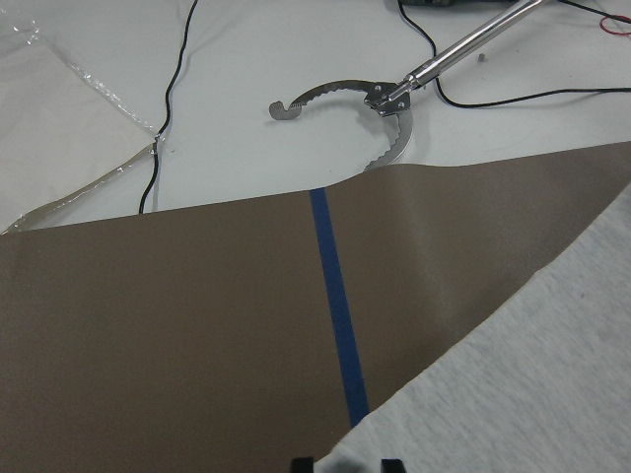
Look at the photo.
Q: Tell me: the point at column 373, row 146 or the point at column 385, row 183, which is nearer the camera? Answer in a sentence.
A: That's the point at column 385, row 183.
Q: Looking at this photo, what's the depth of the point at column 439, row 302? Round it. Answer in a sentence.
A: That's 10 in.
Q: What's the distance between the point at column 439, row 302 and the point at column 62, row 112? Round it. Tell me briefly.
A: Just about 19 in.
Q: What's the as-the-crow-flies distance from the point at column 373, row 146 to the point at column 385, row 183? Round it. Answer in a sentence.
A: That's roughly 7 in.
Q: Can you tell if the point at column 62, row 112 is closer to the camera than the point at column 403, row 305? (Y/N)
A: N
Q: Estimate the camera's range to the point at column 358, row 325. Round it. Answer in a sentence.
A: It's about 10 in away.
